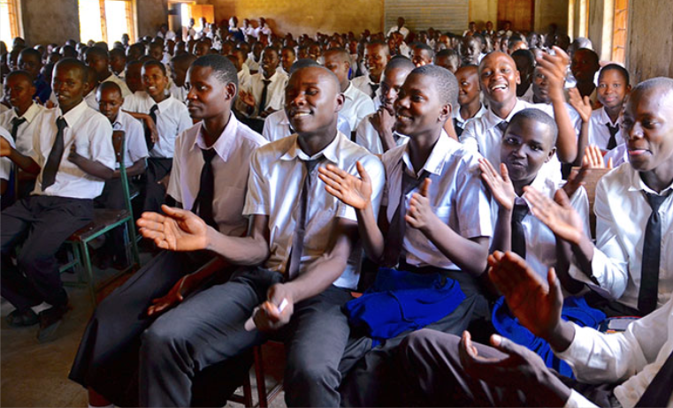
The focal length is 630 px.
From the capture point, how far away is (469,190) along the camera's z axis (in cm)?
212

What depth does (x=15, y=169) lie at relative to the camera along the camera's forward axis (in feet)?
11.5

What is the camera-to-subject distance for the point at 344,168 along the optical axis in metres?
2.24

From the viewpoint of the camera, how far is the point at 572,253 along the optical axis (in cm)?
199

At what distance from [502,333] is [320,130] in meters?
0.97

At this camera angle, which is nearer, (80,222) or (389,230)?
(389,230)

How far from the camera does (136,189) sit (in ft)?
13.2

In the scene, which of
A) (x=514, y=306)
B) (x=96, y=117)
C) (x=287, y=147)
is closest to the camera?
(x=514, y=306)

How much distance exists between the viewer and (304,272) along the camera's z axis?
2.07 meters

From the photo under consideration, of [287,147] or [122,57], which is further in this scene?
[122,57]

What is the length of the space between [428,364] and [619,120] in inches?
97.5

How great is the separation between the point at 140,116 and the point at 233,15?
15.6m

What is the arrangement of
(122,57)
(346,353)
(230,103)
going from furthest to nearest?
(122,57)
(230,103)
(346,353)

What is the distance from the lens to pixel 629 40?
6.34m

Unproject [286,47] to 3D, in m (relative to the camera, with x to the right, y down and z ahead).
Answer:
(-0.56, -1.78, 7.12)

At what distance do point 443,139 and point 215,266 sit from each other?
0.97 meters

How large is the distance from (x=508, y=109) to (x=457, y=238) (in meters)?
1.40

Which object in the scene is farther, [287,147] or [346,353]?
[287,147]

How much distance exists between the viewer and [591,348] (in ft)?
5.39

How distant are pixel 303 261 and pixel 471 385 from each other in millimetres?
764

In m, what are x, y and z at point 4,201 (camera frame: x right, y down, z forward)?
(-1.88, -0.01, 3.55)

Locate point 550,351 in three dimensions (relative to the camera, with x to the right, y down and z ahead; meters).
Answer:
(0.63, 0.44, 1.86)

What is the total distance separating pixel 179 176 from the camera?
2.64m
